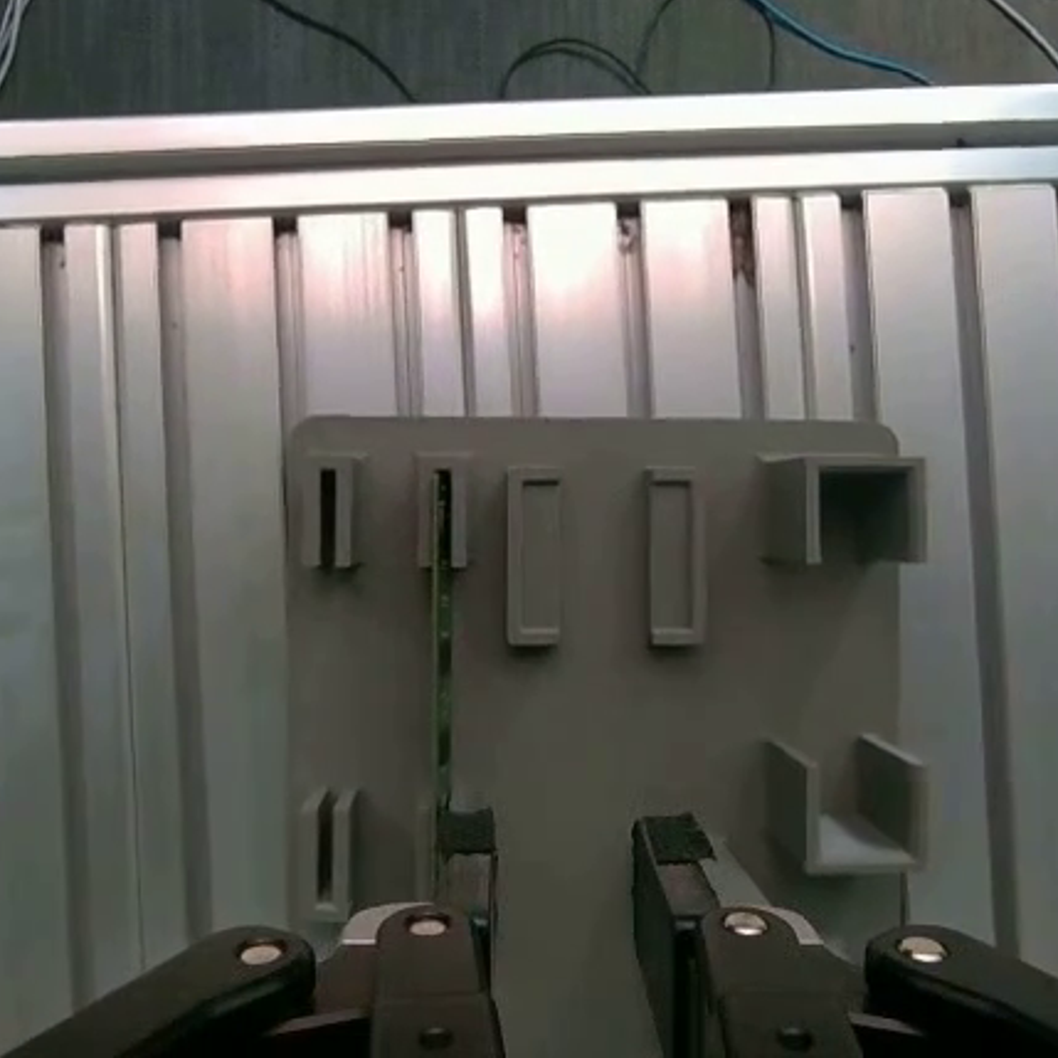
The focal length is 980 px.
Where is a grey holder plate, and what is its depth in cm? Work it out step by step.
Pixel: (674, 588)
Endpoints: (292, 737), (893, 737)
Span in the image = 893 - 292 = 601 px
True span: about 20.3 cm
Distance = focal length * true span / span in the image = 980 * 20.3 / 601 = 33.1 cm
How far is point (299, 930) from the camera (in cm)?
31.9
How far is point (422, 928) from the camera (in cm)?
11.1
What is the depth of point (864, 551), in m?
0.328
